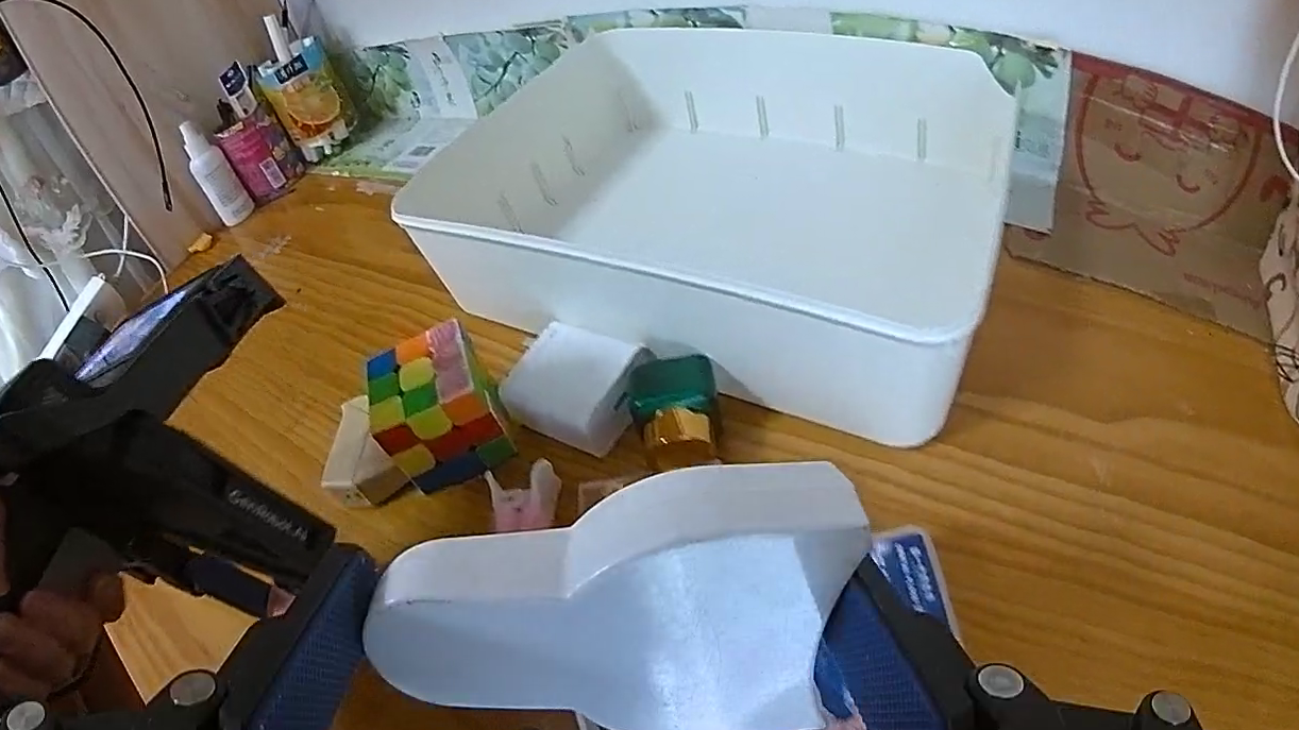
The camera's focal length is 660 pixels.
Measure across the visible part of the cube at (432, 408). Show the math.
Physical size: about 7.7 cm
Edges: (400, 343), (468, 480)
Size in the image = sqrt((468 - 400)^2 + (480 - 343)^2) = 153 px
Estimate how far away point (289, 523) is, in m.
0.183
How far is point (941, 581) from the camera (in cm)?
19.8
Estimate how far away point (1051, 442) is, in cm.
24.7
